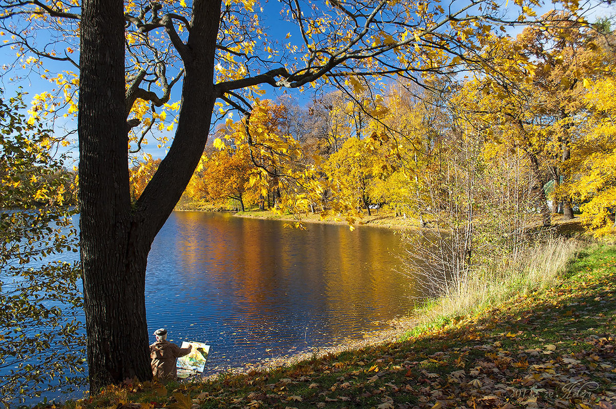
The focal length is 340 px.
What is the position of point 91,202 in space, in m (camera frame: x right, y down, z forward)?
(-2.02, -0.02, 3.21)

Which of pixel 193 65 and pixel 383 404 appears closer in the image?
pixel 383 404

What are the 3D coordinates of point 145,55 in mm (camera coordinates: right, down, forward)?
(-2728, -2500, 5770)

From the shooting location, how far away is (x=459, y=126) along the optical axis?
439cm

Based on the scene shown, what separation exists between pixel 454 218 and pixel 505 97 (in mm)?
6254

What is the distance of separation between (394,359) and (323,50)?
363cm

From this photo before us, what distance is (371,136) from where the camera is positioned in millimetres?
4062

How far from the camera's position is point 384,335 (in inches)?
307

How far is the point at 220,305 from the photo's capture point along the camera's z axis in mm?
10695

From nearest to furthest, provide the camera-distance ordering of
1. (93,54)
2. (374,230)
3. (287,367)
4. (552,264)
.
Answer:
(93,54) → (287,367) → (552,264) → (374,230)

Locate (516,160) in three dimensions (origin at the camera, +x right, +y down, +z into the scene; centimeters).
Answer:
(608, -129, 1005)

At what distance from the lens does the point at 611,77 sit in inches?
448

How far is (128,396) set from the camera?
9.70 feet

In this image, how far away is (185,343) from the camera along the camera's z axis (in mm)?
6129

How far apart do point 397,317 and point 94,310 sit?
308 inches

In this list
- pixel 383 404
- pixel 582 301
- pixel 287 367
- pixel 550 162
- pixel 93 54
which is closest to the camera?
pixel 383 404

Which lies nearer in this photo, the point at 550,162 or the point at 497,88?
the point at 497,88

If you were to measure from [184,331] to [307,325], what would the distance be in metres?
3.15

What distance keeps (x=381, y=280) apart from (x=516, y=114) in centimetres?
1002

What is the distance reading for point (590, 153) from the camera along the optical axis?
1505cm

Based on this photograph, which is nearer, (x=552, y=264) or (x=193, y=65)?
(x=193, y=65)

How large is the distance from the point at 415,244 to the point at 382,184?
1861 cm

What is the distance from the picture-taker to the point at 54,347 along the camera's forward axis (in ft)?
23.7
